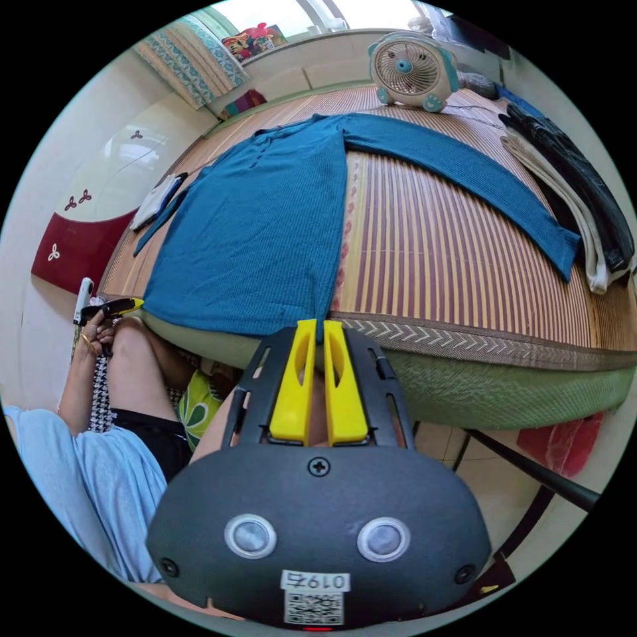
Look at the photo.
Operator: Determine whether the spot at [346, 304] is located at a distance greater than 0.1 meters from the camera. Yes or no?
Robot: Yes.
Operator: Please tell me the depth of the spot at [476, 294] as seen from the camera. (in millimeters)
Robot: 180 millimeters.
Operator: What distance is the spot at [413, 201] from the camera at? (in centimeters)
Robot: 23.4 centimeters.
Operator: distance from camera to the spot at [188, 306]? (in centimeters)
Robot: 35.6 centimeters.
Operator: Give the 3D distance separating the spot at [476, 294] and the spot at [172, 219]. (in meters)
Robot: 0.939 meters.
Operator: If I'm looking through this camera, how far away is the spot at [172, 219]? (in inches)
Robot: 20.7 inches.
